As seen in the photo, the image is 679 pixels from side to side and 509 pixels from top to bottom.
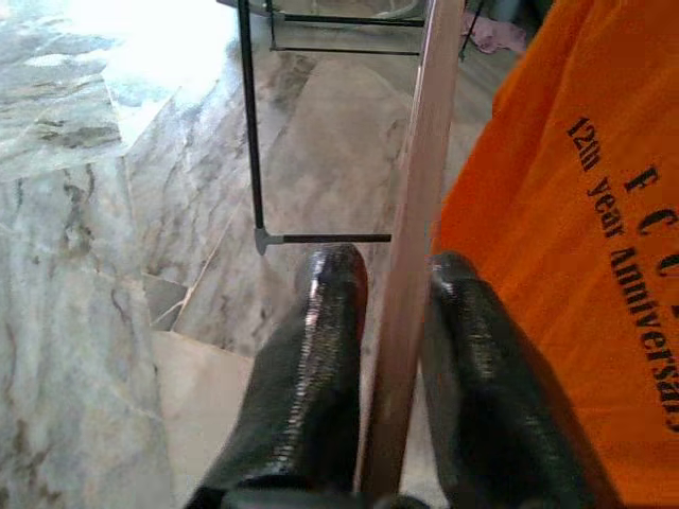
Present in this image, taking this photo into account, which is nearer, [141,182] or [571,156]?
[571,156]

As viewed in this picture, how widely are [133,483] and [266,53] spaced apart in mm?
1068

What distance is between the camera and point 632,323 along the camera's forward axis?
0.274m

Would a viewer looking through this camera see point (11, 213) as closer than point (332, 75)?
Yes

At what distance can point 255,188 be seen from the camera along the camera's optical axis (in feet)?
2.602

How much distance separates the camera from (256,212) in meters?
0.828

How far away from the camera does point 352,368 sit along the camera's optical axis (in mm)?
69

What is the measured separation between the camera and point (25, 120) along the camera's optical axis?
100.6cm

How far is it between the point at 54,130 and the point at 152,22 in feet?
1.490

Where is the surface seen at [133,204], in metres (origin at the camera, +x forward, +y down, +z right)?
(0.924, -0.108, -0.447)

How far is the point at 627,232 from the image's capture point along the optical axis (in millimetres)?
278

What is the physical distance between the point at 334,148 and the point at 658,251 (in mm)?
859

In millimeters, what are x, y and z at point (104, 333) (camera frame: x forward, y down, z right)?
(786, 146, -432)

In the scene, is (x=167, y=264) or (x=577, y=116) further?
(x=167, y=264)

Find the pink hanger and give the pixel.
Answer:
(413,227)

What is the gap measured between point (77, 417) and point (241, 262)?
38.5cm

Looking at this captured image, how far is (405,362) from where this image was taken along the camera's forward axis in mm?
73

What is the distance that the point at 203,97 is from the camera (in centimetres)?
109.7
